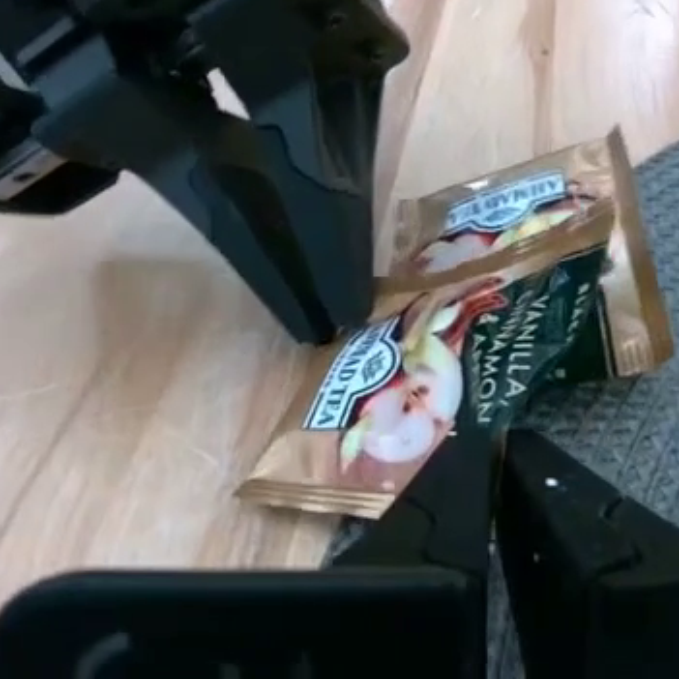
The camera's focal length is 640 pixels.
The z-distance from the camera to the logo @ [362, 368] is 141 millimetres.
